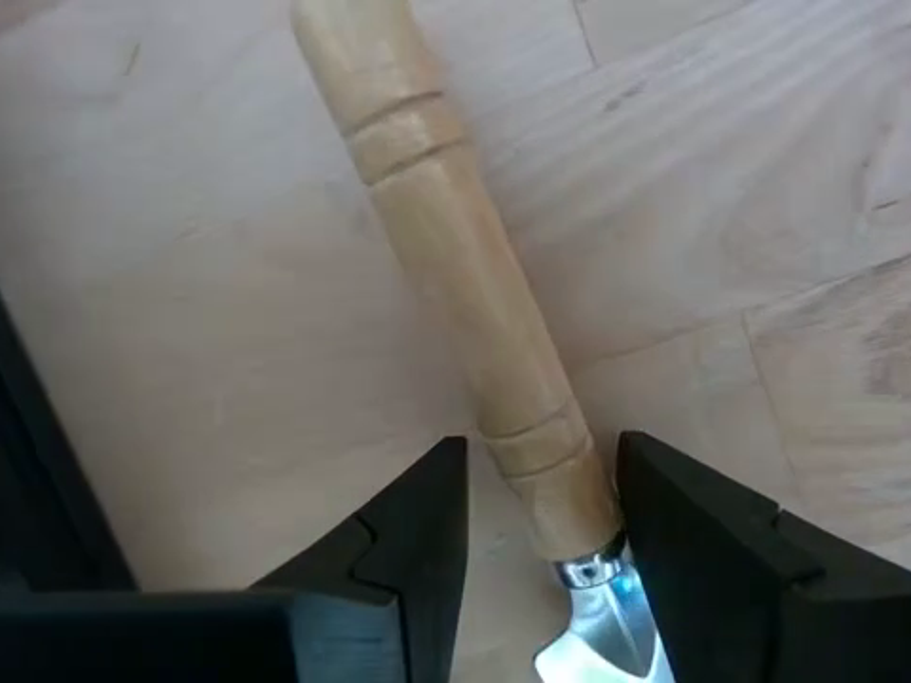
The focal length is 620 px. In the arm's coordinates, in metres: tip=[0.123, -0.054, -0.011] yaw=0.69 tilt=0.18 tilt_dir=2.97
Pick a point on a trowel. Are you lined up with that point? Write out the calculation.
Trowel: pixel (462, 325)
Where the gripper would land: (538, 454)
Gap right in the image ≈ -0.012 m
Gap up in the image ≈ 0.024 m
Image right, in the arm's axes = (cos(yaw), sin(yaw)) = (cos(0.69), sin(0.69)) = (0.771, 0.637)
Image up, in the arm's axes = (-sin(yaw), cos(yaw)) = (-0.637, 0.771)
Move = gap right · image right + gap up · image up = -0.012 · (0.771, 0.637) + 0.024 · (-0.637, 0.771) = (-0.025, 0.011) m
New position = tip + move = (0.123, -0.054) + (-0.025, 0.011) = (0.098, -0.043) m
Distance to move = √((-0.025)² + 0.011²) = 0.027 m
Lined up (within 0.02 m)? 0.027 ≥ 0.02, so no
